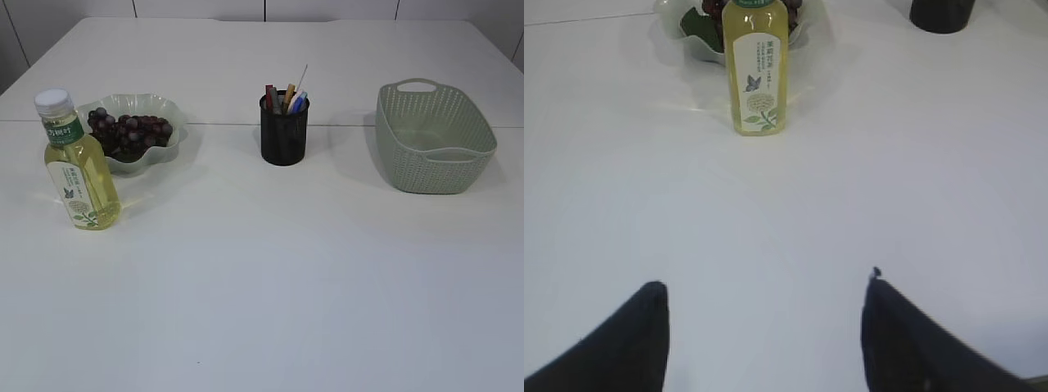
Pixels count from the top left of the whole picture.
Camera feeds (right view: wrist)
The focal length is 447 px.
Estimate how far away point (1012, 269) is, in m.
0.388
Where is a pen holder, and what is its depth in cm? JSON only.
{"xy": [938, 9], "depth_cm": 59.8}
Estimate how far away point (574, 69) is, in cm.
59.0
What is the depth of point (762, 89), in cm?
45.1
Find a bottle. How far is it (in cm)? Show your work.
Location: (756, 64)
Endpoints: (726, 63), (787, 63)
Apparent size = 787 - 726 = 61 px
Actual size: about 5.9 cm
Distance = focal length * actual size / apparent size = 447 * 5.9 / 61 = 43.2 cm
